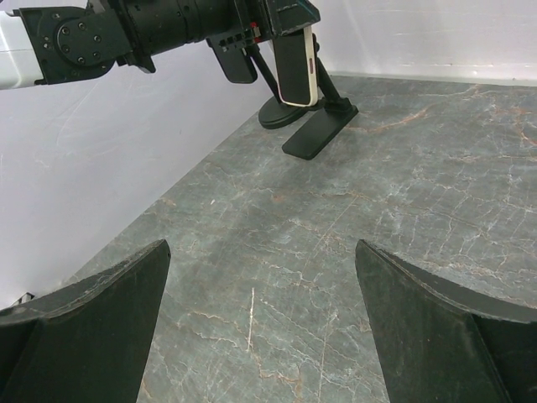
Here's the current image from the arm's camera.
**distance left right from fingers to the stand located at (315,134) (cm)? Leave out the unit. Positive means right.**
7.6

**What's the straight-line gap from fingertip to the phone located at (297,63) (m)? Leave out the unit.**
0.354

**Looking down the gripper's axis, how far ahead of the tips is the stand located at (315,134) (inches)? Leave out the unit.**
12.4

